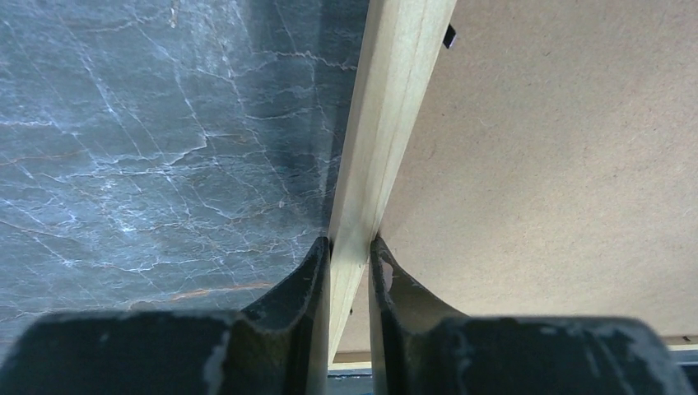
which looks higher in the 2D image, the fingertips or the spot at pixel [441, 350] The fingertips
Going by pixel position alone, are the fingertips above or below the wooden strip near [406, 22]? Below
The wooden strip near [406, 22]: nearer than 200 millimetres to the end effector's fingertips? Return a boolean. True
